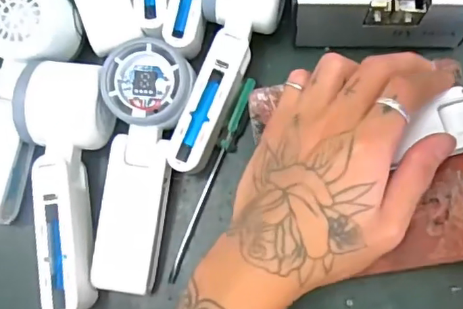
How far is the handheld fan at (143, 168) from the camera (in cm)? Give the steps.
Edge pixels: (156, 37), (106, 290)
Real size ~ 17.3 cm
Size in pixels = sqrt((156 - 106)**2 + (290 - 37)**2) = 258 px
Focal length ~ 530 px
Depth = focal length * real size / size in pixels = 530 * 17.3 / 258 = 35.5 cm
